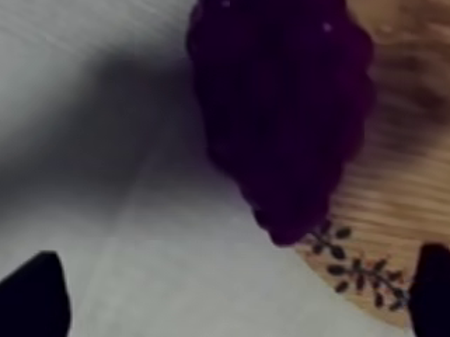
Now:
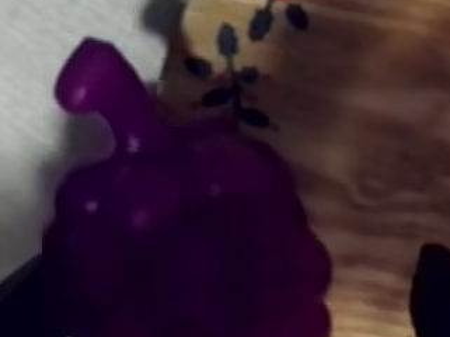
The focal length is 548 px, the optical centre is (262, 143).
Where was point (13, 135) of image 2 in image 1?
[127, 4]
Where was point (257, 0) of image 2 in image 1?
out of view
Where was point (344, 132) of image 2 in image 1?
out of view
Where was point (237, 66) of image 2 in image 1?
out of view
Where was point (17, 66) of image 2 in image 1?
out of view
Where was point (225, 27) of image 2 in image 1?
out of view
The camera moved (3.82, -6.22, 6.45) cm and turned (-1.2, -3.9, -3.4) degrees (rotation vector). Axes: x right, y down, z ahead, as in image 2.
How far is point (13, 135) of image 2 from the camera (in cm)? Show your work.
Match in image 1: (127, 4)
Lens distortion: too large to triangulate
Depth by eye: about 15.4 cm
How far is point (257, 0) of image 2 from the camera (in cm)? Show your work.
Match in image 1: out of view, so can't triangulate
Depth by eye: about 13.6 cm
